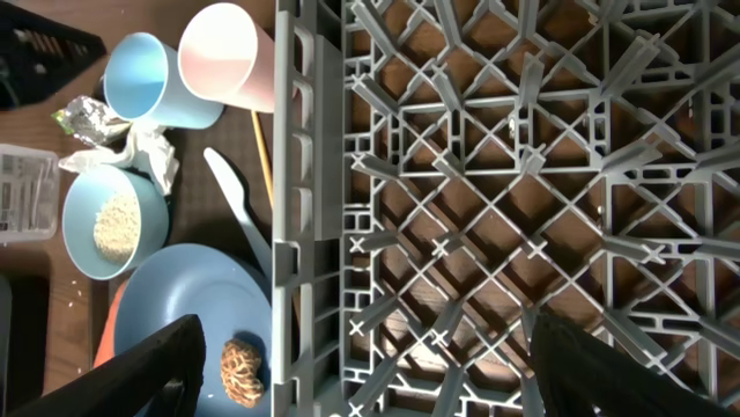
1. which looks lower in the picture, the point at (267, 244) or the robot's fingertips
the robot's fingertips
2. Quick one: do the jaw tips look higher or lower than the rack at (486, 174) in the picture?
lower
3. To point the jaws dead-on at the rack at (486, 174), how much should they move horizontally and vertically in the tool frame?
9.2 centimeters right and 2.8 centimeters down
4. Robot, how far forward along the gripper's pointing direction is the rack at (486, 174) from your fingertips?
20.6 centimeters
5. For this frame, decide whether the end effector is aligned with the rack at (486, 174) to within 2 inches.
no
